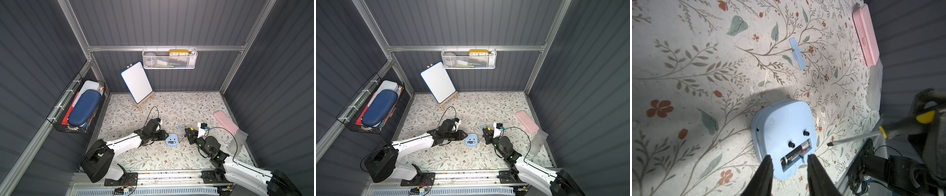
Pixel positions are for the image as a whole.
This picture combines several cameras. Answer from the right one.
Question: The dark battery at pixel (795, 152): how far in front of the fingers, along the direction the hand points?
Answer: Around 4 cm to go.

